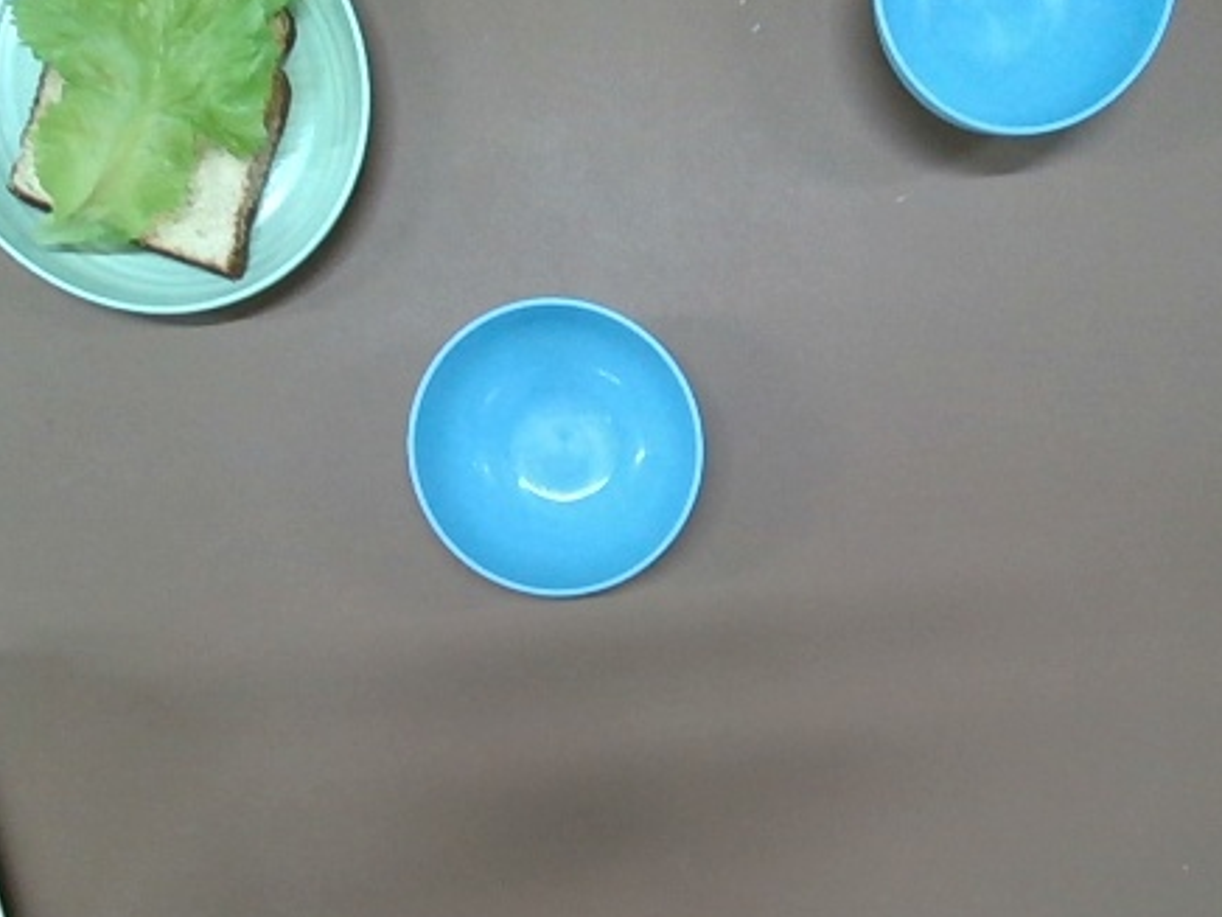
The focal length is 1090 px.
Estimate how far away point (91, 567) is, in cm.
54.9
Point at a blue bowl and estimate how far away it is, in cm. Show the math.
Pixel: (559, 436)
Edges: (556, 298), (556, 595)
Size in the image = 595 - 298 = 297 px
Real size ≈ 13.7 cm
Depth = focal length × real size / size in the image = 1090 × 13.7 / 297 = 50.3 cm
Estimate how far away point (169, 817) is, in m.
0.58
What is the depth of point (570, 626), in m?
0.56
